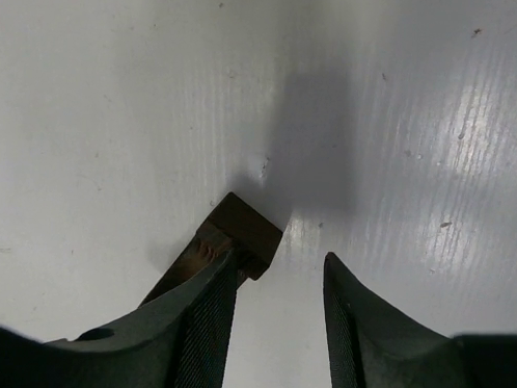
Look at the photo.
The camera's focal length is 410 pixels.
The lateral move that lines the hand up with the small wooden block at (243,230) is 15 mm to the left.
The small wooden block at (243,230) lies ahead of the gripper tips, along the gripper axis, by 16 mm.
